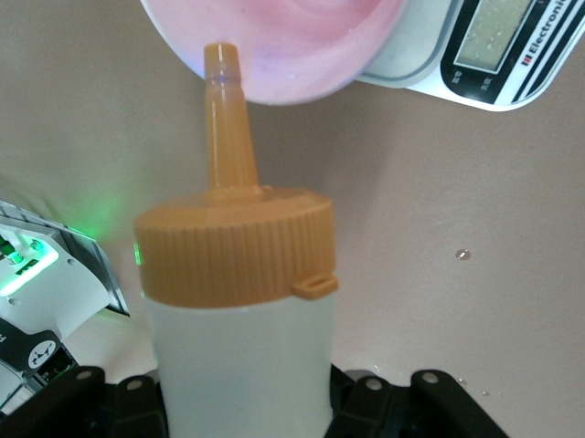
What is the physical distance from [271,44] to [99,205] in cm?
31.8

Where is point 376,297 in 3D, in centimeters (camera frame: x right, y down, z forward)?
(7.9, 7.5, 34.2)

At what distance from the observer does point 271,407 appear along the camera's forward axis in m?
0.11

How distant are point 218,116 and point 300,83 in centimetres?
9.9

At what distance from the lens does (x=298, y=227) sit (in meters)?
0.30

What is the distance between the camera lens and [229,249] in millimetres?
90

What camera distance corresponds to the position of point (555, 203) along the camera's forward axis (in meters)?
0.22

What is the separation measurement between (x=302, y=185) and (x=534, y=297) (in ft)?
0.67

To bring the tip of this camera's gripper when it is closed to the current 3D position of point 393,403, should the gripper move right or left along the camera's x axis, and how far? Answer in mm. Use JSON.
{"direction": "right", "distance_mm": 39}

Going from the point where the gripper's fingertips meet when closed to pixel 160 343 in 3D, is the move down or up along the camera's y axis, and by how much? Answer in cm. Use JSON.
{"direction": "up", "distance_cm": 2.0}

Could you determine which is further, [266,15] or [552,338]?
[552,338]

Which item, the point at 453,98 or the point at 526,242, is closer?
the point at 453,98

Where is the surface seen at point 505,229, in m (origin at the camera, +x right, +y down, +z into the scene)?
(0.148, 0.006, 0.246)

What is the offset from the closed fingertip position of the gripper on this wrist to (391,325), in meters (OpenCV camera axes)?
(0.110, 0.048, 0.197)

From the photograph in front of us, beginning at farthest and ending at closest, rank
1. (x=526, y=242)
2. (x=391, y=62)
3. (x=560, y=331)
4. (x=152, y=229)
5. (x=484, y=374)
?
(x=484, y=374)
(x=560, y=331)
(x=526, y=242)
(x=391, y=62)
(x=152, y=229)

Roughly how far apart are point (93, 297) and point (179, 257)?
51.5 cm

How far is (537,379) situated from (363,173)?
0.894ft

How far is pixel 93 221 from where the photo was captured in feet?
1.43

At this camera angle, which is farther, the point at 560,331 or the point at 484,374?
the point at 484,374

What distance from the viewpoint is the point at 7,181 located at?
0.45 meters

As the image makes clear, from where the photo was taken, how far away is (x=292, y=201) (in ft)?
0.95

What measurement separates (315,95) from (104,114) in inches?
8.71

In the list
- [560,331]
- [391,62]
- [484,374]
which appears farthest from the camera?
[484,374]

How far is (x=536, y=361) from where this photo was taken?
32.1cm

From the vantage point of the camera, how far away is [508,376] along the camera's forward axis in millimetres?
348

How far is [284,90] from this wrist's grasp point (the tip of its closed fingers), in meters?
0.13

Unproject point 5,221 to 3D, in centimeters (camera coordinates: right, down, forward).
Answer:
(-42.4, 0.1, 51.5)
